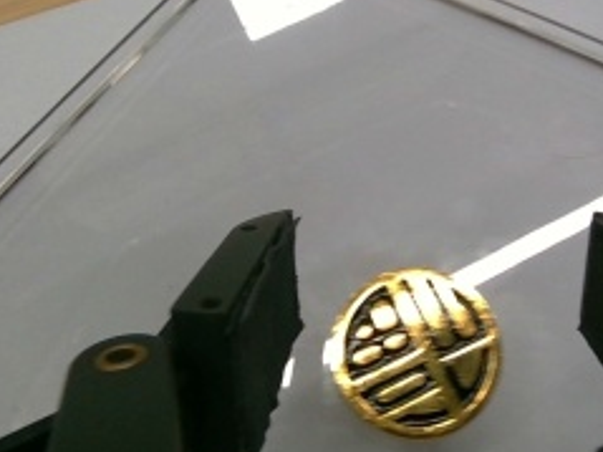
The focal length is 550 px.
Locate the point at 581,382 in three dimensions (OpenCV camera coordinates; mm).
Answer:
(72, 41, 132)

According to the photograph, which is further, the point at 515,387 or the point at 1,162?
the point at 1,162

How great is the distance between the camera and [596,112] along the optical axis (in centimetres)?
16.6

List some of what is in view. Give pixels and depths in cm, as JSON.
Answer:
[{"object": "lid", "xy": [364, 109], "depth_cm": 17.4}, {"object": "round gold badge", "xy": [417, 352], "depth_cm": 13.5}]

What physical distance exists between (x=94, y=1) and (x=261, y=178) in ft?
0.32

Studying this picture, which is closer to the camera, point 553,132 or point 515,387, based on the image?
point 515,387

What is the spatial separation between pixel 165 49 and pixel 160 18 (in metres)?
0.01

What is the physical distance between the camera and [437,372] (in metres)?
0.13

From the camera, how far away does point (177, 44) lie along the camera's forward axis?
193 mm

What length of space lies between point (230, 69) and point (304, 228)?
0.208 ft

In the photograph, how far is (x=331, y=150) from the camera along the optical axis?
16.9cm

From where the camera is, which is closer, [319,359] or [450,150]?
[319,359]

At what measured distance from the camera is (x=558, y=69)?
6.88 inches

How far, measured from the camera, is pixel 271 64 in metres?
0.19

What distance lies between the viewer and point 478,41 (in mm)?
183

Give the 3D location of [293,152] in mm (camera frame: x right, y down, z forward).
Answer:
(-2, -22, 170)

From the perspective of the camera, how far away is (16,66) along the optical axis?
0.20m
